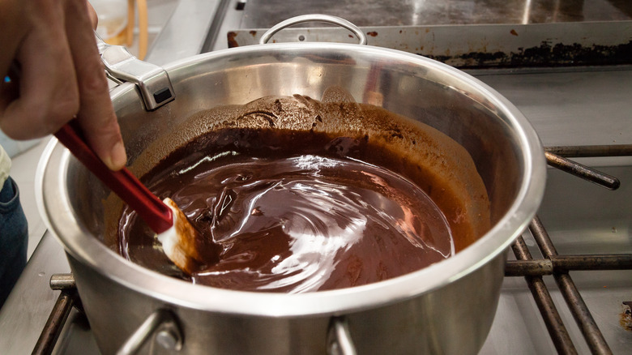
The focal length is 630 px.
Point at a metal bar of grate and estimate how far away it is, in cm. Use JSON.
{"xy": [582, 171], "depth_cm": 49.3}
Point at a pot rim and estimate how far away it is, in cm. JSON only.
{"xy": [319, 298], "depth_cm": 31.8}
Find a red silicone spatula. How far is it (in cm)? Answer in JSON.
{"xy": [141, 203], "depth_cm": 43.1}
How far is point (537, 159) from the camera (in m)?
0.404
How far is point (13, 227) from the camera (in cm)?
59.6
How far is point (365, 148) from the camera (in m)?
0.604
